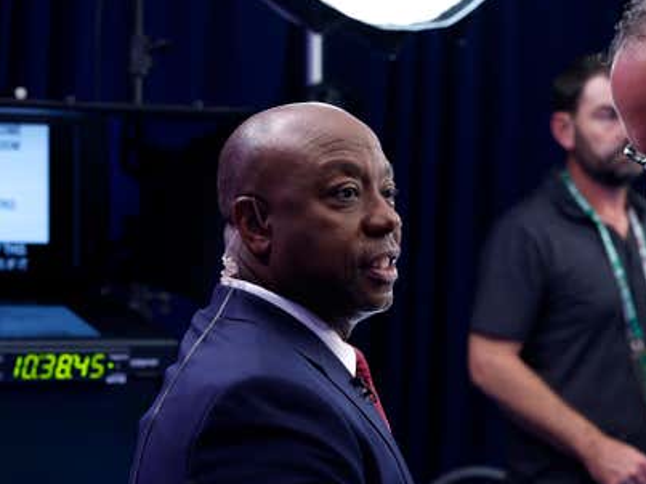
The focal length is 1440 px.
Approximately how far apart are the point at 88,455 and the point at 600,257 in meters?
1.37

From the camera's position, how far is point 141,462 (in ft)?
4.68

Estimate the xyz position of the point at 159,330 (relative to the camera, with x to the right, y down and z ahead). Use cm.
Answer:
(-28, 15, 248)

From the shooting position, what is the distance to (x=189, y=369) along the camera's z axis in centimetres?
142

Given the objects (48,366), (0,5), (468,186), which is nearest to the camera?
(48,366)

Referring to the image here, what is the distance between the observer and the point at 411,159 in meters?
3.85

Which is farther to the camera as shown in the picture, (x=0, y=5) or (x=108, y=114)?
(x=0, y=5)

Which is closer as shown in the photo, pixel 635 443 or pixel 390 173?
pixel 390 173

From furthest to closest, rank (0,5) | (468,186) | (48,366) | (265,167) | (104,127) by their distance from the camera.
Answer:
(468,186)
(0,5)
(104,127)
(48,366)
(265,167)

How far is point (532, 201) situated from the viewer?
3.36 m

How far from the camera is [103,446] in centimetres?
240

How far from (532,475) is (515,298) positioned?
39 centimetres

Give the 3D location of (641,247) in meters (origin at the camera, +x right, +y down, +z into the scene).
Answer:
(0.74, 0.01, 3.33)

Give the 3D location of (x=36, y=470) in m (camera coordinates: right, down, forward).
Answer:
(-0.47, 0.38, 2.36)

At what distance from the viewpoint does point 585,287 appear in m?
3.20

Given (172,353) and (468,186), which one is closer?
(172,353)

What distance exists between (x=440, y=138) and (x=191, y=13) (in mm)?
796

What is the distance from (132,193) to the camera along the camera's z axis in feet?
9.35

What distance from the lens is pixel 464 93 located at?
154 inches

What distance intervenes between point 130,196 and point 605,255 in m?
1.10

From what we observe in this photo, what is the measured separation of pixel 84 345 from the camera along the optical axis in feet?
7.76

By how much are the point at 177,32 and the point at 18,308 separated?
1.11 metres

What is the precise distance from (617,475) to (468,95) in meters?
1.26
